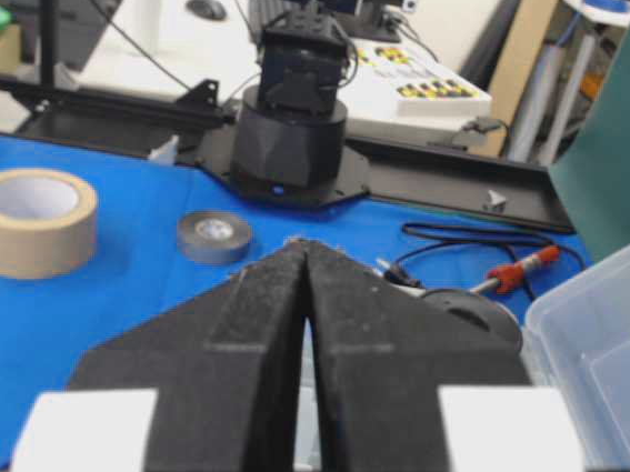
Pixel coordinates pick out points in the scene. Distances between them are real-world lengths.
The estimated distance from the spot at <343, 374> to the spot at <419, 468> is 14 mm.
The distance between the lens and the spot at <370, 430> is 78 mm.
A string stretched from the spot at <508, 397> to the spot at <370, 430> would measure 16 mm.
